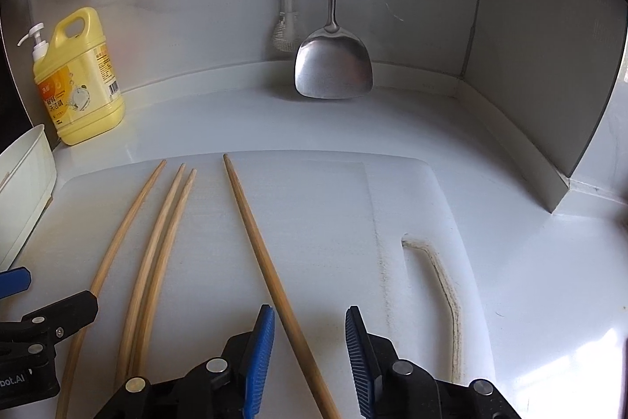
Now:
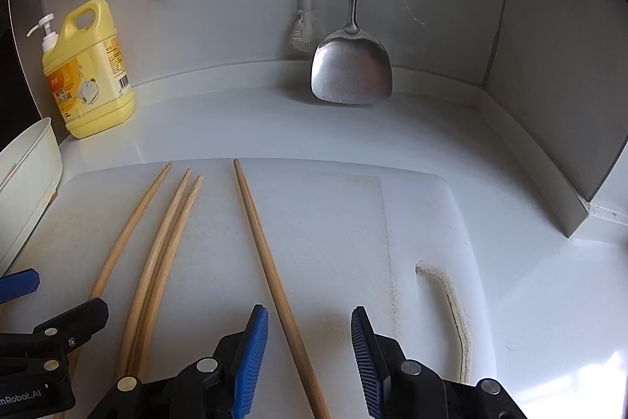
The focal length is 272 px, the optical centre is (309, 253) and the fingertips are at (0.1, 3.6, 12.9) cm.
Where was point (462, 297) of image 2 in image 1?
[449, 267]
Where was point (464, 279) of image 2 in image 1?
[450, 252]
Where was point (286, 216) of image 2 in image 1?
[275, 202]
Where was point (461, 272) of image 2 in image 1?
[446, 245]
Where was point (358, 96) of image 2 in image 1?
[340, 91]
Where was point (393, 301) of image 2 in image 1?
[382, 270]
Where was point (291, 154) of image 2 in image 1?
[278, 147]
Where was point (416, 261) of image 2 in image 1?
[401, 234]
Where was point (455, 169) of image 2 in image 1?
[438, 154]
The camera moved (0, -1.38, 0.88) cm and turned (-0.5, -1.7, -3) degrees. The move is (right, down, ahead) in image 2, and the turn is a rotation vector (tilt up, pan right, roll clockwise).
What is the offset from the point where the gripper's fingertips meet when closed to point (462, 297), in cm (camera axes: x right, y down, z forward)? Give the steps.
Match in image 1: (449, 267)
Lens distortion: too large to triangulate
Depth ~ 13.8 cm
Right of the camera ~ 8.9 cm
Down from the camera ~ 2.5 cm
From the fingertips = (right, down, depth) - fingertips = (8.9, 2.5, 13.8) - (0.1, 3.6, 12.9) = (8.8, -1.1, 0.9) cm
Would the fingertips close on that exact spot? no
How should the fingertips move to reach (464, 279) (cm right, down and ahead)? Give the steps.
Match in image 1: (450, 252)
Lens distortion: too large to triangulate
Depth ~ 14.4 cm
Right of the camera ~ 9.4 cm
Down from the camera ~ 1.6 cm
From the fingertips = (right, down, depth) - fingertips = (9.4, 1.6, 14.4) - (0.1, 3.6, 12.9) = (9.3, -2.0, 1.5) cm
Would the fingertips close on that exact spot? no
